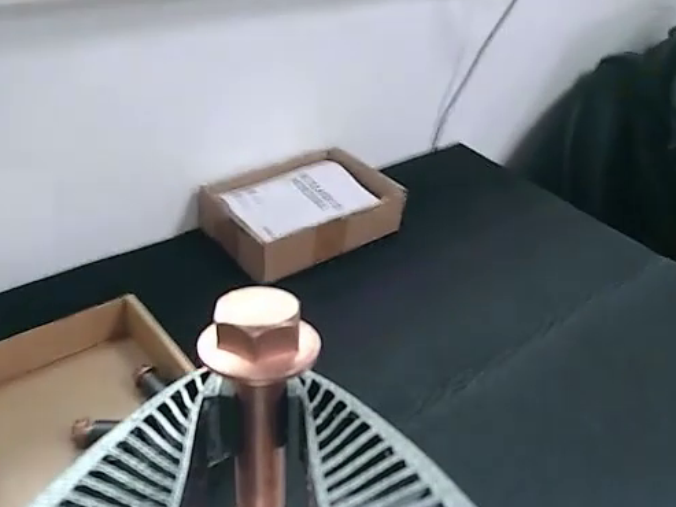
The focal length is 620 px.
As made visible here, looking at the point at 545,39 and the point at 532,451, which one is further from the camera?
the point at 545,39

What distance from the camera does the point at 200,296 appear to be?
63.6cm

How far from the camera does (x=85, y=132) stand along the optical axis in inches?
24.06

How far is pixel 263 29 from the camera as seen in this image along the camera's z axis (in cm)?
69.3

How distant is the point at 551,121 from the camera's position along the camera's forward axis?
1168 mm

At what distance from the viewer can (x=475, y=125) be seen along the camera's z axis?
1.030 metres

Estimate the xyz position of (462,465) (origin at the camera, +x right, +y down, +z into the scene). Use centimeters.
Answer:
(9.6, 16.2, 47.3)

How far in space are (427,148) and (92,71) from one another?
1.747ft

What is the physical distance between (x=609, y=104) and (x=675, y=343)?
594 mm

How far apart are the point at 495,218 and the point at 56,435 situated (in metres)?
0.587

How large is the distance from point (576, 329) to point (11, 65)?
0.586 metres

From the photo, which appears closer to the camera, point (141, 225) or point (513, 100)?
point (141, 225)

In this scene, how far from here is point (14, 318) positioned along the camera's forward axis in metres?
0.585

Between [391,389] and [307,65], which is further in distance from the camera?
[307,65]

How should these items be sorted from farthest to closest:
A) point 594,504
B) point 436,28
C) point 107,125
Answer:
point 436,28 → point 107,125 → point 594,504

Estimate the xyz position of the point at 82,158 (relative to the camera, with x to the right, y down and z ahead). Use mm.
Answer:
(-257, -96, 621)

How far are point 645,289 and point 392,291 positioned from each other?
0.286 metres

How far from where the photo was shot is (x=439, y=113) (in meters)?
0.955

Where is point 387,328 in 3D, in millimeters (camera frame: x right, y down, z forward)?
(49, 74, 611)

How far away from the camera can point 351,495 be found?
0.091m

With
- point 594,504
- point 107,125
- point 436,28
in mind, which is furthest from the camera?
point 436,28

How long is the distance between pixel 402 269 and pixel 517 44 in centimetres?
49.7

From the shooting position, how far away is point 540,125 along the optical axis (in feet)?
3.780
